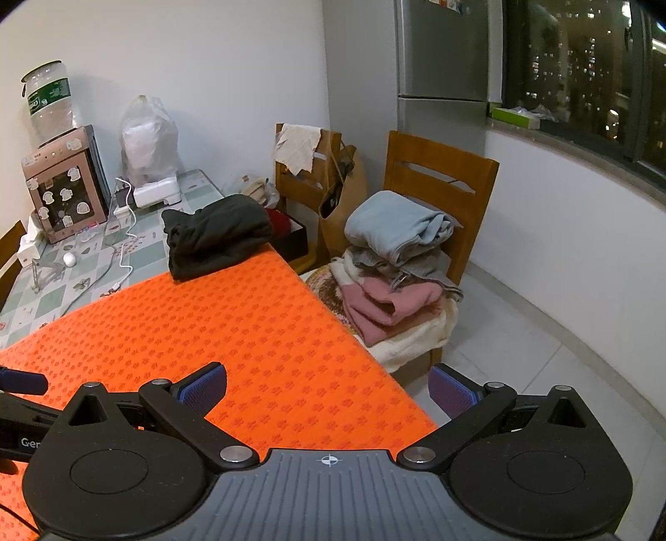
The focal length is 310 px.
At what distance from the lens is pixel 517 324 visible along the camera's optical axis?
4.535ft

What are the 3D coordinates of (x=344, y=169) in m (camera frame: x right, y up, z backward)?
(0.044, 0.409, -1.002)

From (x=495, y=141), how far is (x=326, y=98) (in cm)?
82.8

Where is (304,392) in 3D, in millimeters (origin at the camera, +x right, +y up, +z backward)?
(-31, -120, -352)

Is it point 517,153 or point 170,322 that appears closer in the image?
point 170,322

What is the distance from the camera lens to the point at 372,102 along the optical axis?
1.045 metres

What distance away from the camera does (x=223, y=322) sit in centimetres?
44.7

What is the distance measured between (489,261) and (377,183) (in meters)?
0.812

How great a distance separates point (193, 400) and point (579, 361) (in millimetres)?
1677

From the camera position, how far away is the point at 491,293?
1568 mm

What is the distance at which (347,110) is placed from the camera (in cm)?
120.1

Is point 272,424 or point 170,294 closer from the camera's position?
point 272,424

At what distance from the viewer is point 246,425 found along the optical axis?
31.9 centimetres

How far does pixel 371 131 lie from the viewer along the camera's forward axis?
1.133 m

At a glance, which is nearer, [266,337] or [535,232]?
[266,337]

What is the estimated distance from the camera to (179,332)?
0.432m

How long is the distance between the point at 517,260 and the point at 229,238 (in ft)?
4.643

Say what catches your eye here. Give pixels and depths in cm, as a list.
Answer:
- wooden chair [441,175]: 87.9 cm
